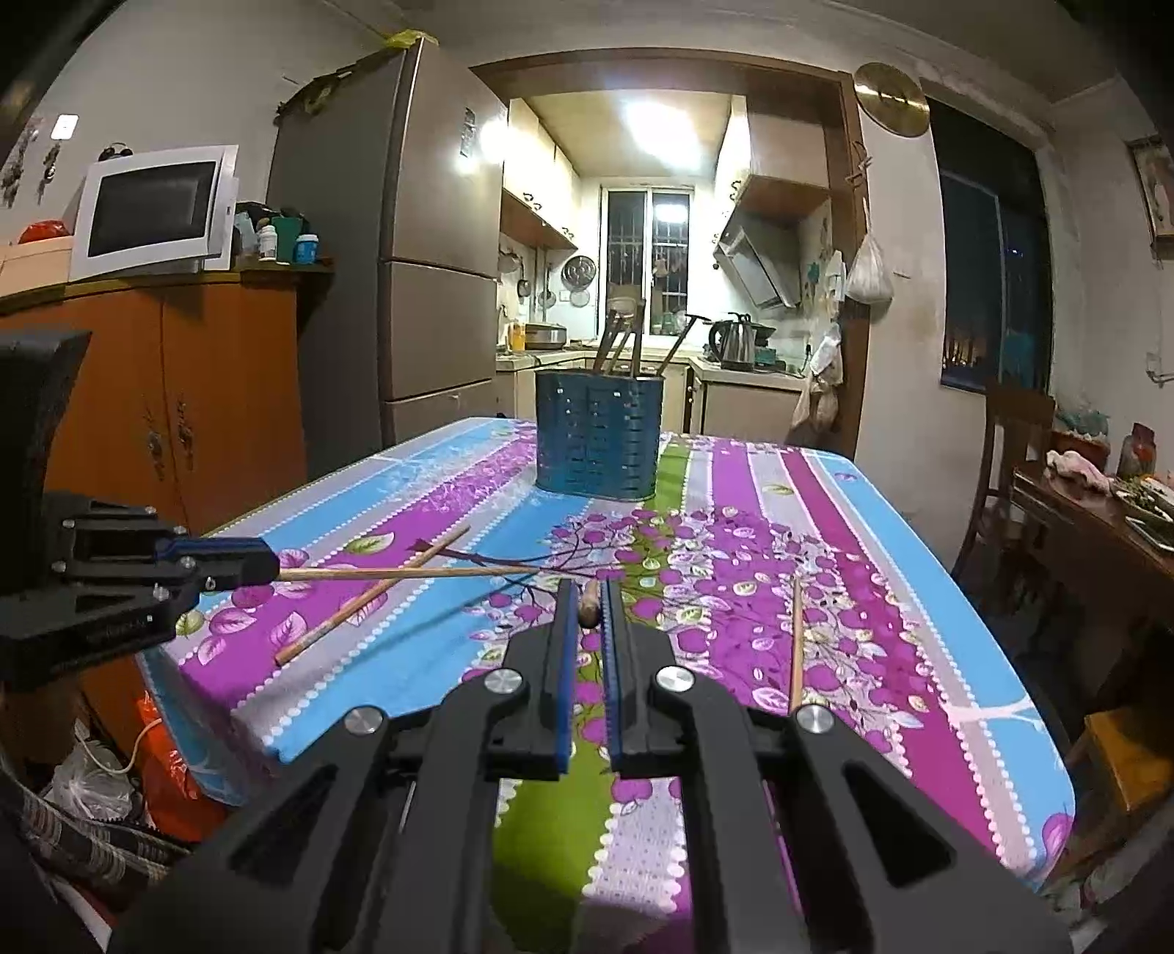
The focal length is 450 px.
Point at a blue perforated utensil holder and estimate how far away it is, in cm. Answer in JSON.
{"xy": [596, 422], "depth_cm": 49.9}
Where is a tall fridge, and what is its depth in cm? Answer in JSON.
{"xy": [385, 166], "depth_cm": 83.0}
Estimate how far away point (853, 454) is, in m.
1.461
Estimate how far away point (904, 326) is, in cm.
127.8
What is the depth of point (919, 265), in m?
1.191
